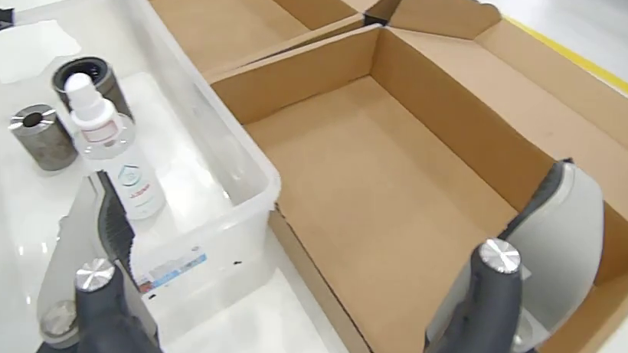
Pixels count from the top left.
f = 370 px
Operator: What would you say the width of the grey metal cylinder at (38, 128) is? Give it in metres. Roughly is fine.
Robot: 0.04 metres
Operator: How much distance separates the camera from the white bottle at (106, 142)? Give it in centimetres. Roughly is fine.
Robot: 24 centimetres
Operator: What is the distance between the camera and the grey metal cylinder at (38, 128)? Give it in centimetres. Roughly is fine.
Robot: 31 centimetres
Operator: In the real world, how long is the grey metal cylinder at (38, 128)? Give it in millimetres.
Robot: 62 millimetres
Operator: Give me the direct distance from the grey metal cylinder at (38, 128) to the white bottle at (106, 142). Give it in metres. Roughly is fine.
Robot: 0.12 metres
